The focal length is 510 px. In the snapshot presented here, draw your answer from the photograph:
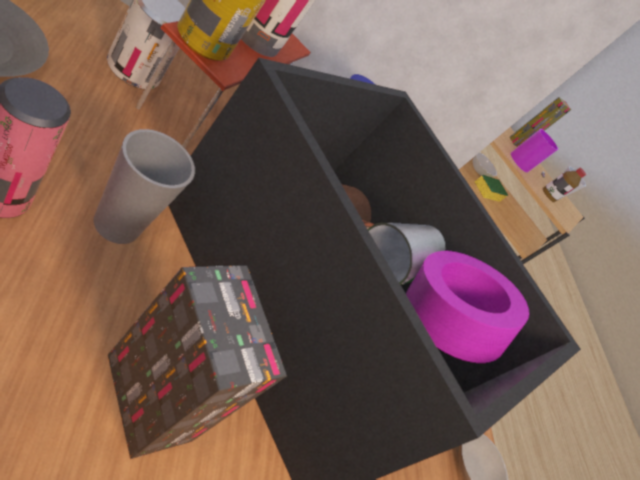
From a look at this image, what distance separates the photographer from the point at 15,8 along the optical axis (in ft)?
2.017

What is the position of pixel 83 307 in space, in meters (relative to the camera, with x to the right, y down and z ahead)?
(-0.221, 0.063, 0.481)

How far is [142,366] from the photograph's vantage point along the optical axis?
1.372 ft

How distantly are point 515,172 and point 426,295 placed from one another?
3.907ft

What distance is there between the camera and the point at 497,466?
2.270ft

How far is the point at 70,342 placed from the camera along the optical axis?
17.95 inches

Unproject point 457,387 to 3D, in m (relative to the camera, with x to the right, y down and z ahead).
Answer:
(0.105, 0.112, 0.391)

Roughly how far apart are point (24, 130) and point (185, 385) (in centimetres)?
23.5

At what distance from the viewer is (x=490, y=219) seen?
2.016 ft

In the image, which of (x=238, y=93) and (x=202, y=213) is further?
(x=202, y=213)

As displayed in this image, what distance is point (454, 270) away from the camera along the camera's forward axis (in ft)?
1.820

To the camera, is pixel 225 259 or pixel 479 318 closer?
pixel 479 318

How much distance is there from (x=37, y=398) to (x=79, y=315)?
83 mm

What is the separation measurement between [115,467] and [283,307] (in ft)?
0.639

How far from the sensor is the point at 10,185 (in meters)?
0.446

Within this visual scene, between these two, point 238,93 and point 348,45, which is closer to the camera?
point 238,93

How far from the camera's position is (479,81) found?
3.131 feet
